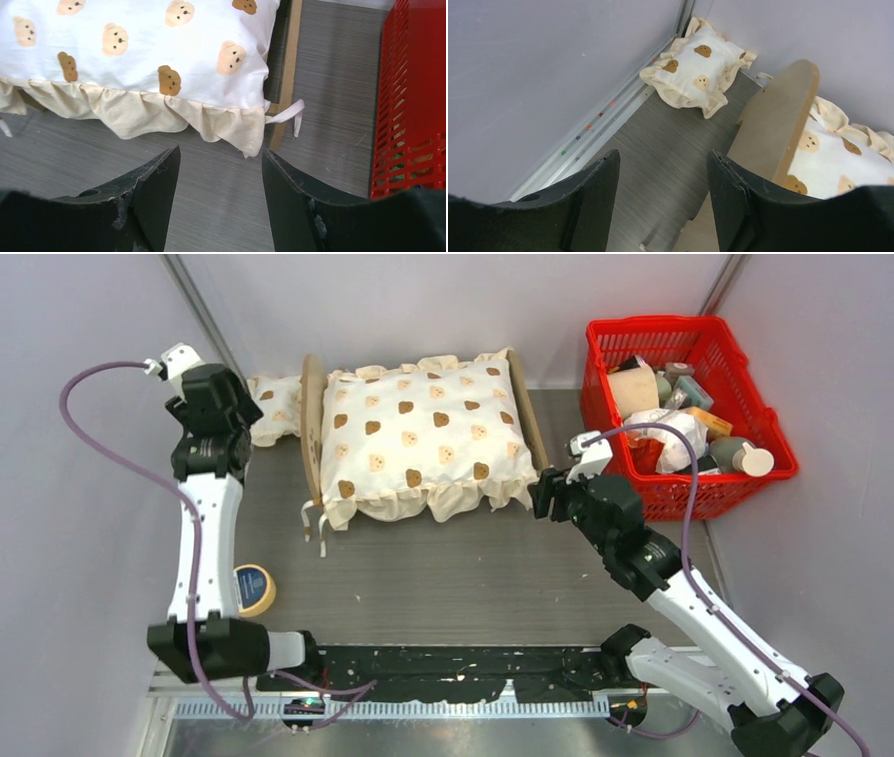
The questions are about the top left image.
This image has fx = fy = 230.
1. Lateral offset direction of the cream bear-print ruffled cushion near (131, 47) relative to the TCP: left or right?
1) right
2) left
2
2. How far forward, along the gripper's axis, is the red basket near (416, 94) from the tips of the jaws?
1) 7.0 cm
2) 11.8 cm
2
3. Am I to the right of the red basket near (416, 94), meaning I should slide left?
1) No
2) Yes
1
